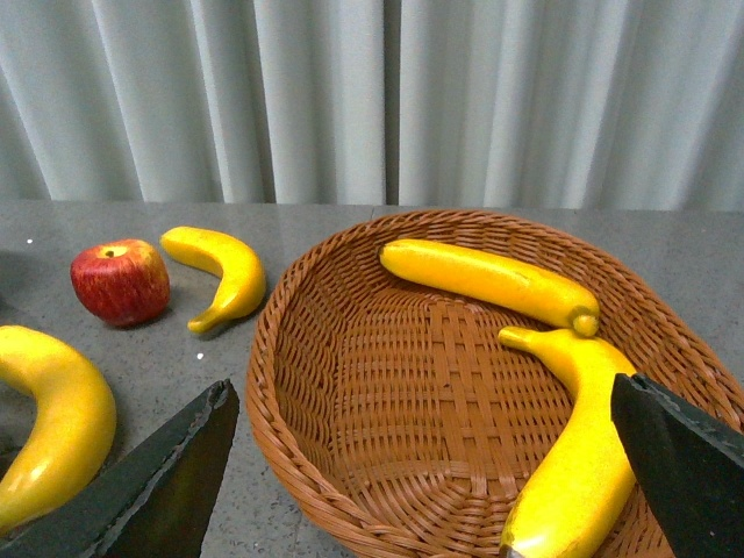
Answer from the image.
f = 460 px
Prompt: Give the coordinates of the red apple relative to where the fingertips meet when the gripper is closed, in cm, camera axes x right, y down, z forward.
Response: (-20.5, -2.7, 26.0)

